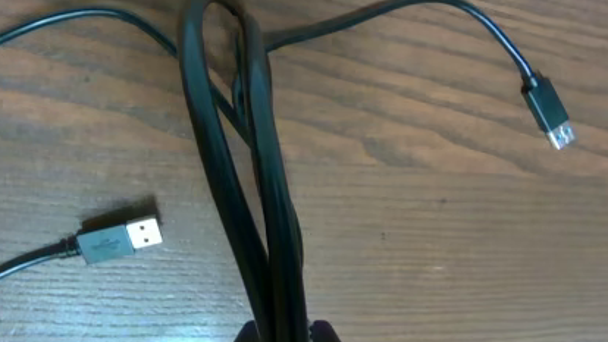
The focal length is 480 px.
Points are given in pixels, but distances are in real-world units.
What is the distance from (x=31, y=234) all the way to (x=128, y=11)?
10.4 cm

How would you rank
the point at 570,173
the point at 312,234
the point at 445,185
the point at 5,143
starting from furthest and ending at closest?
the point at 570,173 → the point at 445,185 → the point at 312,234 → the point at 5,143

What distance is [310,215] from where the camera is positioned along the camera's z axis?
9.21 inches

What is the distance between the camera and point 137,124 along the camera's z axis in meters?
0.207

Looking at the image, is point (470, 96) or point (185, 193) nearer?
point (185, 193)

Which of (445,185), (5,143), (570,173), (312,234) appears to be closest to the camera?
(5,143)

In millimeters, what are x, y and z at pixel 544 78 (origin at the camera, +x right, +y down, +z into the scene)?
(134, -51, 270)

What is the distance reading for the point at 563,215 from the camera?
0.282 meters

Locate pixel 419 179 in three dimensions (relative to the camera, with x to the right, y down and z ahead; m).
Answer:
(0.060, 0.005, 0.251)

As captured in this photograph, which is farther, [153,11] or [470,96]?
[470,96]

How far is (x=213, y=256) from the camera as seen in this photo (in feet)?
0.722

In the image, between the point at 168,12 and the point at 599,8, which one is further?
the point at 599,8

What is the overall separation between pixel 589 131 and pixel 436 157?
0.104 meters

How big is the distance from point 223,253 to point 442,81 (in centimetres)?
14.3

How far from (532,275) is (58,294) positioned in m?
0.250

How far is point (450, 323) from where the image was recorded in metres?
0.262

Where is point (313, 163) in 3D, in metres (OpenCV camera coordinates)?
(0.004, -0.003, 0.233)

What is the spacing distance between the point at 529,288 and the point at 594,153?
89 mm

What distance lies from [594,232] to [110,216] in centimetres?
27.2

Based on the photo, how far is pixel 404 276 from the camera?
0.825 feet

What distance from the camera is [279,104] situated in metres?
0.226

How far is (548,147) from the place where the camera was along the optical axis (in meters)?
0.276

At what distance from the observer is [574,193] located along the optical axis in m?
0.284
